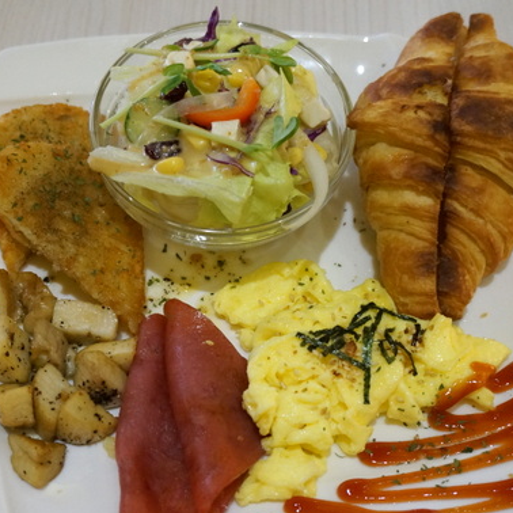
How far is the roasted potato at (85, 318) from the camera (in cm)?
33.5
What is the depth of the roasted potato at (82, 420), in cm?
31.6
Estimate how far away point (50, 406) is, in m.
0.310
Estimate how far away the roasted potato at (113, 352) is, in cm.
32.8
